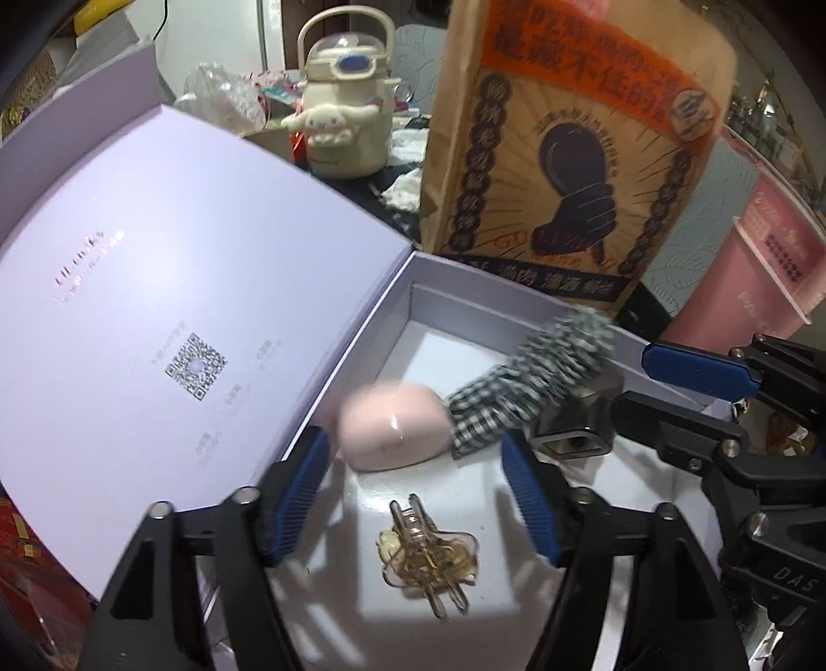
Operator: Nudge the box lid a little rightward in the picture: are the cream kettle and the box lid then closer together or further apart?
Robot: closer together
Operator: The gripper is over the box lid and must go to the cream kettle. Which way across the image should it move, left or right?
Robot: right
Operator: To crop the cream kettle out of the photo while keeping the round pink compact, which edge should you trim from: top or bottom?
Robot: top
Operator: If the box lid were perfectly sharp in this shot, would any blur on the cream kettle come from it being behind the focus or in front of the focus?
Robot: behind the focus
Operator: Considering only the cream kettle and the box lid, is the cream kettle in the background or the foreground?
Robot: the background
